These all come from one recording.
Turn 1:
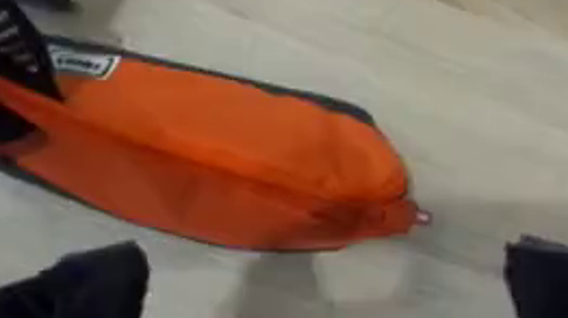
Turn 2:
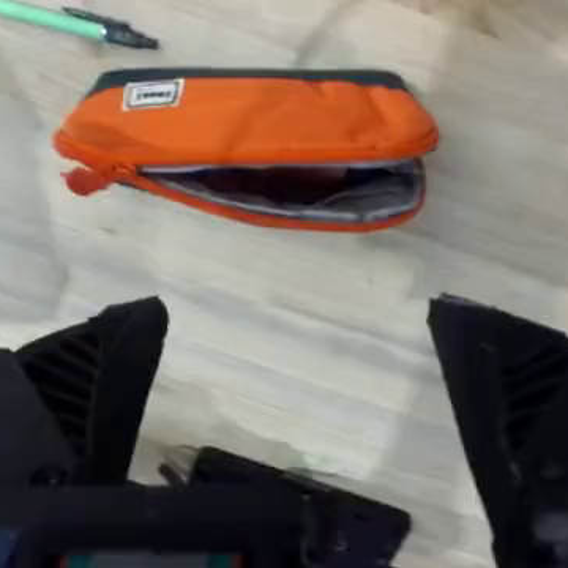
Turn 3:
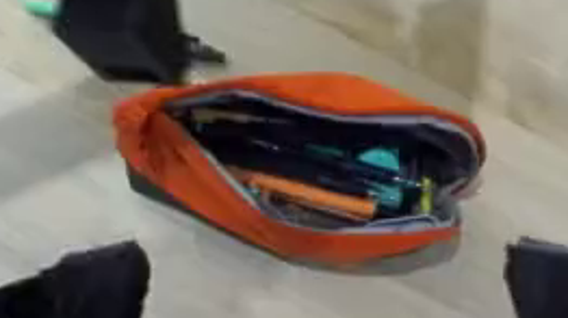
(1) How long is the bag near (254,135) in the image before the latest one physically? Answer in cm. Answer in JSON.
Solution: {"answer_cm": 22.2}
